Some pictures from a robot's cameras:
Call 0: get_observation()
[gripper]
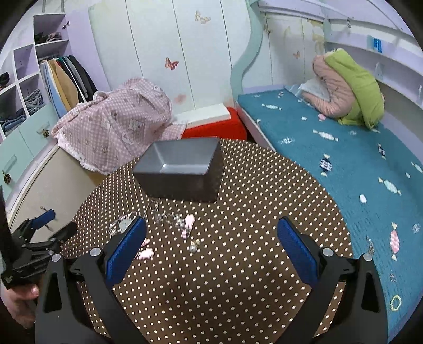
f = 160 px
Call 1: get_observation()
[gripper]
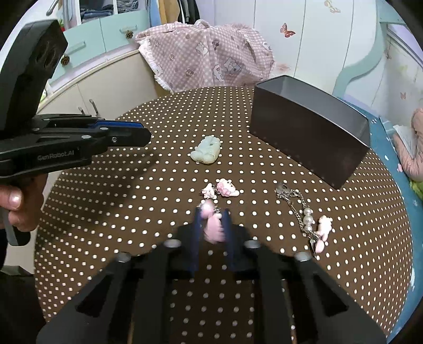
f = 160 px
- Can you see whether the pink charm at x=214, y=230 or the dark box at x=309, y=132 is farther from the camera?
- the dark box
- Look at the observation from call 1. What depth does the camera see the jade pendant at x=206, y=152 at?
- 0.18 meters
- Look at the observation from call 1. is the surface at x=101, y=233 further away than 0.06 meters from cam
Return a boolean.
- true
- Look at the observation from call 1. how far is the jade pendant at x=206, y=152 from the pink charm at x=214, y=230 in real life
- 0.09 meters
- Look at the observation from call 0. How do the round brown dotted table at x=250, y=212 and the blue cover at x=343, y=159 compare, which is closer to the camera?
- the round brown dotted table
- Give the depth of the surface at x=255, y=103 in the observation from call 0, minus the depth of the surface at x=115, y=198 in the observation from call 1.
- 1.08 meters
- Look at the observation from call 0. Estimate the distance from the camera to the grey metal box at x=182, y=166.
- 0.35 meters
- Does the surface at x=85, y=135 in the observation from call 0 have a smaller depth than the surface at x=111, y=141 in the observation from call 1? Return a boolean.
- false
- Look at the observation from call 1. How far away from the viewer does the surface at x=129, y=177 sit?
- 0.17 meters
